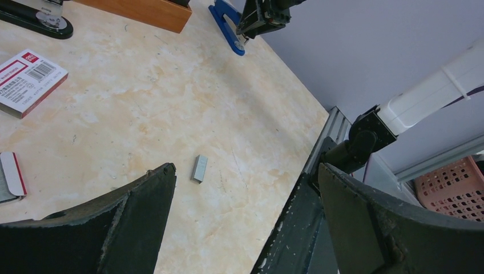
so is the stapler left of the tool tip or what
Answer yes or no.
yes

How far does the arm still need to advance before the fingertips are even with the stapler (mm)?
193 millimetres

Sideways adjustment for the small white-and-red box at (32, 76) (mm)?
202 millimetres left

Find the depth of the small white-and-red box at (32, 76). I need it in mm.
231 millimetres

